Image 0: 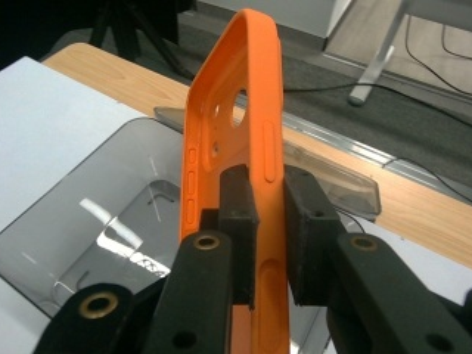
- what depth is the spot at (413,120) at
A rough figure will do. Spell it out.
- Five feet
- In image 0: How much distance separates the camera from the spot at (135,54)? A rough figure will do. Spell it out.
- Five feet
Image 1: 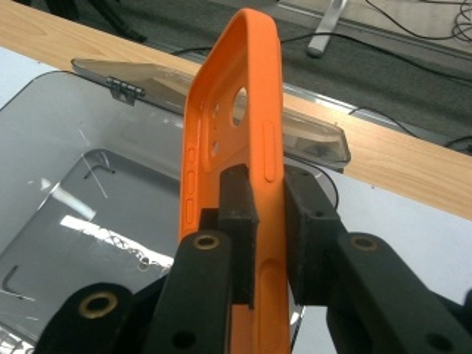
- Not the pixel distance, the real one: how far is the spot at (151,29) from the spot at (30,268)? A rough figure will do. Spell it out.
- Five feet
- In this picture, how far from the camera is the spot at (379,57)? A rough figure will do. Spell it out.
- Five feet
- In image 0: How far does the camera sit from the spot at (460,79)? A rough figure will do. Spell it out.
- Five feet
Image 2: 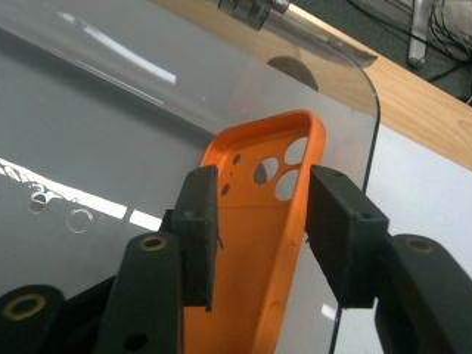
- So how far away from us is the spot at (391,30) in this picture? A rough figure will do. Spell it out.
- Five feet
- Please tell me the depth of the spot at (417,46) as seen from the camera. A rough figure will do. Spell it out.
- Four feet
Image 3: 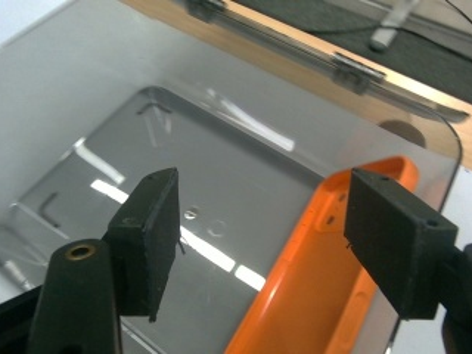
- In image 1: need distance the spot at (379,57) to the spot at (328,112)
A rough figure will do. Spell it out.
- Four feet
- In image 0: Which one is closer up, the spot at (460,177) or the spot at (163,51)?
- The spot at (460,177)
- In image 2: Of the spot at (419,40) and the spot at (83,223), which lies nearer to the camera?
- The spot at (83,223)
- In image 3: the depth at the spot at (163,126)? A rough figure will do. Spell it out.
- One foot
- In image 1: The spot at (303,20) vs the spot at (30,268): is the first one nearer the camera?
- Nope
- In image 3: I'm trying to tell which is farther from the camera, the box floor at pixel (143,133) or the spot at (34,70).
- The box floor at pixel (143,133)
